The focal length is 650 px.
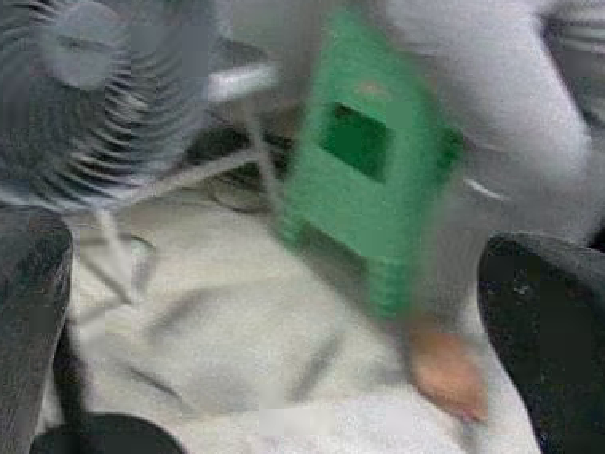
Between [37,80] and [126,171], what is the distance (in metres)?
0.10

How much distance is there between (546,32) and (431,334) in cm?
50.9

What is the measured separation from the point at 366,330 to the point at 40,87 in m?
0.85

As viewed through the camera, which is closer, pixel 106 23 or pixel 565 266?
pixel 565 266

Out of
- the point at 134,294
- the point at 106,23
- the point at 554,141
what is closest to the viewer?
the point at 106,23

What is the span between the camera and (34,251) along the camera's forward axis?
3.15 inches

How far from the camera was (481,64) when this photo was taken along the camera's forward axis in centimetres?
84.2

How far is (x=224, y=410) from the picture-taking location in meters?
1.00

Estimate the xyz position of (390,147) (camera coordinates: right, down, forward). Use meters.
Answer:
(0.142, -0.131, 1.086)

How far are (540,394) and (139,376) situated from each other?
1.01 metres

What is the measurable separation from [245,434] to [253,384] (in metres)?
0.10

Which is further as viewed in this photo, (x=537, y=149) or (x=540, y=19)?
(x=540, y=19)

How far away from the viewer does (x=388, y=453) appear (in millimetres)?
969

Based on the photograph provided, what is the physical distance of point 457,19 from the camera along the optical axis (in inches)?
34.02

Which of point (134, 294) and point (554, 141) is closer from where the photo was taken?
point (554, 141)

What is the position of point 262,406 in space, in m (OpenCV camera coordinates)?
(-0.064, 0.278, 1.013)

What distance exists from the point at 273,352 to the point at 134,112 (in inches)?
27.70

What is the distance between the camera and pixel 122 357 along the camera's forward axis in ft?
3.50

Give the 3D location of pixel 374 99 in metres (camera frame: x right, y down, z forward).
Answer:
(0.117, -0.212, 1.089)

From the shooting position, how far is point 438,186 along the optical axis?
1055mm

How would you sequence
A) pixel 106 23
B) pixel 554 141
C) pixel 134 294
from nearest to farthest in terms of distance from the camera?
pixel 106 23
pixel 554 141
pixel 134 294

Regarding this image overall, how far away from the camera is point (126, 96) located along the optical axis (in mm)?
468

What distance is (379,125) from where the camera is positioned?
1097 millimetres
